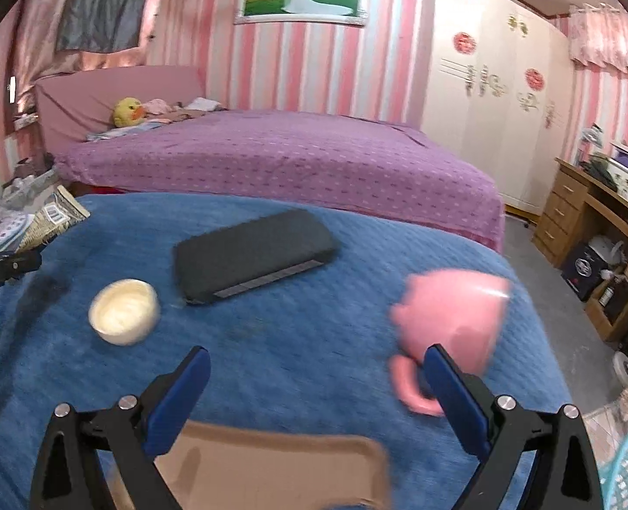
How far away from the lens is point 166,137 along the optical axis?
1017 millimetres

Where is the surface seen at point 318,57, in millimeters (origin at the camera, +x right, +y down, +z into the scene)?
(37, -1987, 2152)

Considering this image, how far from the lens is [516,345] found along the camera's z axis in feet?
0.586

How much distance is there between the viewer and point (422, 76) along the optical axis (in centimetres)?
181.7

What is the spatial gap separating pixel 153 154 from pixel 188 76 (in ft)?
6.763

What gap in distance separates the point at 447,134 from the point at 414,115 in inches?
16.02

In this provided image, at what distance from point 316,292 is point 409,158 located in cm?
78.4

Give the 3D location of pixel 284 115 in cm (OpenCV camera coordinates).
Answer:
(-21.9, -102.6, 177.9)

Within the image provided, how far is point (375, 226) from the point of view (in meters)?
0.313

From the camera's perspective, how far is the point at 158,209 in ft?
1.034

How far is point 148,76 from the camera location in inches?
61.26

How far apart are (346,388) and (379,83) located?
9.258ft

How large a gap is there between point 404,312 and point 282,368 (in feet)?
0.301

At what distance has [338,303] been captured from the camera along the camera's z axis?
0.223m

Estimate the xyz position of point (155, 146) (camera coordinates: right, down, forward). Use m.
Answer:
(-0.638, -0.449, 0.887)

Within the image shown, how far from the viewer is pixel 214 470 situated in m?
0.103

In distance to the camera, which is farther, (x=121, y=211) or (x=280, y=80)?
(x=280, y=80)

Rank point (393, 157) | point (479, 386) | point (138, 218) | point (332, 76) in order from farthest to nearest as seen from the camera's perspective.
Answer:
point (332, 76), point (393, 157), point (138, 218), point (479, 386)

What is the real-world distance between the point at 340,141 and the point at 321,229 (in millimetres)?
749

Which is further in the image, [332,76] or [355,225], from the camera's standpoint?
[332,76]

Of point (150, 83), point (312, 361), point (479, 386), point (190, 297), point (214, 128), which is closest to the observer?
point (479, 386)

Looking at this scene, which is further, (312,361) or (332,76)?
(332,76)

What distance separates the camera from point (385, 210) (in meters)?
0.857
